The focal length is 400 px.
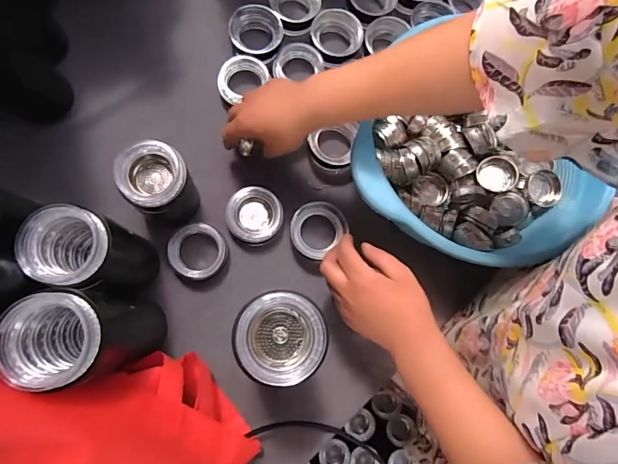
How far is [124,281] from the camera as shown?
0.398 meters

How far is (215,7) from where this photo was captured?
56.6 centimetres

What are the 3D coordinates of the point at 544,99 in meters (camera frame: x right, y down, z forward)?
(0.163, -0.092, 0.280)

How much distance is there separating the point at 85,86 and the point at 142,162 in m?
0.198

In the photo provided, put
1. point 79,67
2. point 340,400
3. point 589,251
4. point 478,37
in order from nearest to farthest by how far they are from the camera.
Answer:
point 589,251
point 478,37
point 340,400
point 79,67

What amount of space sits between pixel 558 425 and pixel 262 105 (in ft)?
1.164

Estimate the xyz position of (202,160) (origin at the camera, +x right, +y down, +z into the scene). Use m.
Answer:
(-0.157, -0.105, 0.585)

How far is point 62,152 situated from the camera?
51.2 centimetres

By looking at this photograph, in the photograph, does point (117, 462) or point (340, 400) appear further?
point (340, 400)

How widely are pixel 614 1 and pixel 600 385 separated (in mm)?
216

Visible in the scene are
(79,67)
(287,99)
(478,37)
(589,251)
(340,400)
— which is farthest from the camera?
(79,67)

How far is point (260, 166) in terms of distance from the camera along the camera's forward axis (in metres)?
0.513

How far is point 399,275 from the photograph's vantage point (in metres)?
0.376

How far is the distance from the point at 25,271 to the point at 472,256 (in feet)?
1.283

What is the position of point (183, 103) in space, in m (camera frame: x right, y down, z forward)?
(-0.180, -0.183, 0.566)

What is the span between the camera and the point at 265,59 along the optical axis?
0.514 meters

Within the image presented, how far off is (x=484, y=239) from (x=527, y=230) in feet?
0.227

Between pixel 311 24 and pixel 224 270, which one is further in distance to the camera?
pixel 311 24

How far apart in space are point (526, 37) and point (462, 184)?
241mm

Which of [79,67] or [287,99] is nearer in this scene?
[287,99]

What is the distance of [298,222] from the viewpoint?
485 mm

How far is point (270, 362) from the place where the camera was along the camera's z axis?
0.284 meters

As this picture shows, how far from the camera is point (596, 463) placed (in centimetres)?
22.0
